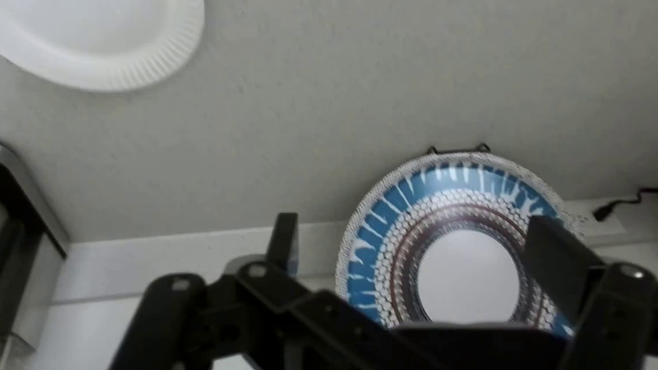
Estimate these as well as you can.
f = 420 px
distance from camera to point (315, 278) - 741mm
point (522, 354) distance to camera - 87mm
sensor-to-point (220, 111) distance - 562mm
closer one (point (195, 3), point (322, 174)) - point (195, 3)
front-most of point (597, 56), point (155, 72) - point (155, 72)
point (220, 111) distance from point (155, 72) - 101mm
point (315, 278) ↔ point (522, 354) distance - 669mm
